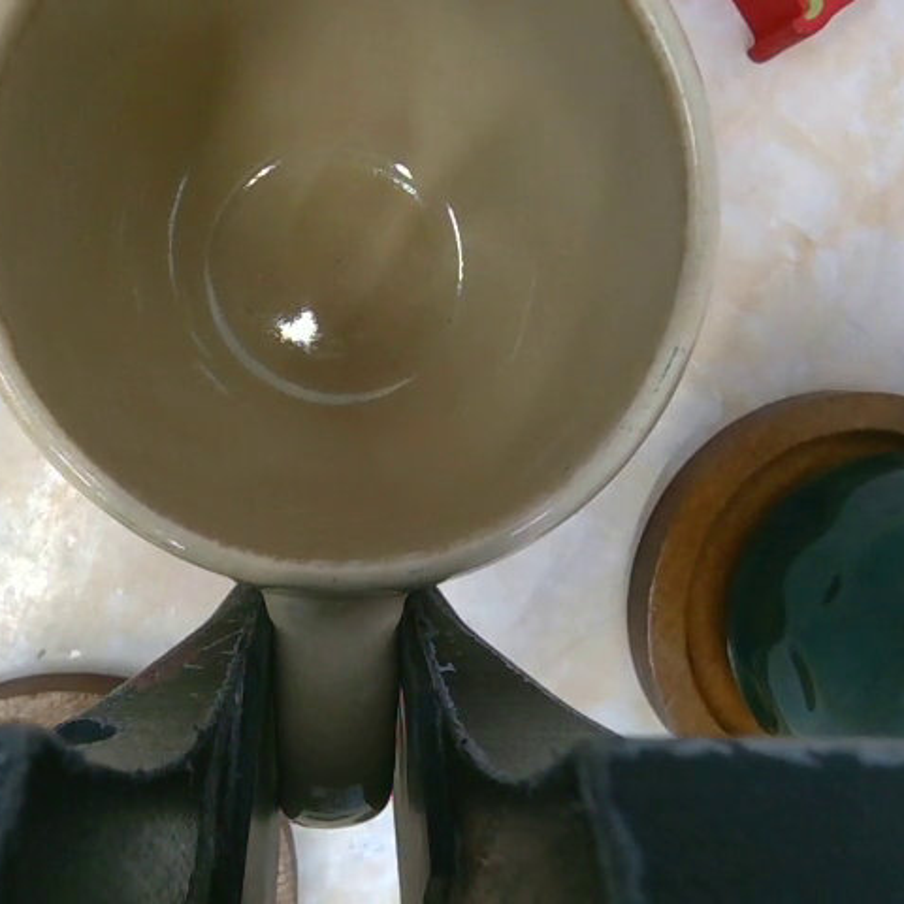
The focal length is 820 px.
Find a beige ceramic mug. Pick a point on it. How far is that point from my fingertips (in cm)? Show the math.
Where the fingertips would meet: at (342, 570), depth ≈ 14.9 cm
Beige ceramic mug: at (326, 217), depth ≈ 14.2 cm
Ahead = object depth - fingertip depth = 14.2 - 14.9 = -0.7 cm
Right of the fingertips ≈ -0.3 cm
Down from the fingertips ≈ -6.2 cm
Straight-line distance = √(ahead² + right² + down²) = √((-0.7)² + (-0.3)² + (-6.2)²) = 6.2 cm
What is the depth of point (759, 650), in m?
0.190
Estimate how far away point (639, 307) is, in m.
0.103
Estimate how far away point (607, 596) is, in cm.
20.9
